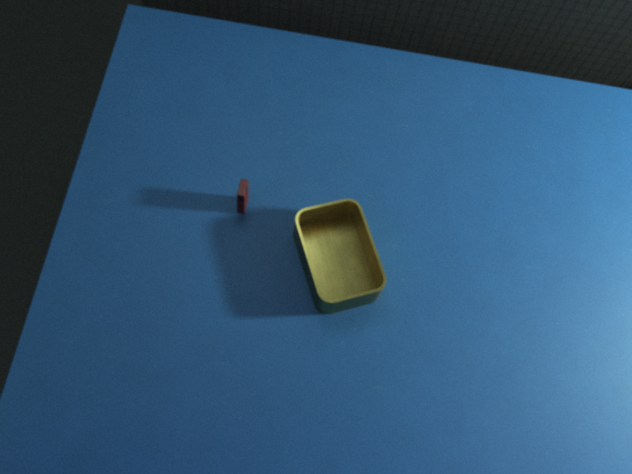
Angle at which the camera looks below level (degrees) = 66
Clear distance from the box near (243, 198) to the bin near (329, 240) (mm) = 93
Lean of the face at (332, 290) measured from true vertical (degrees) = 90
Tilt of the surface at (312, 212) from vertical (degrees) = 1
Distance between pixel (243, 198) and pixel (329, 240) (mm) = 171
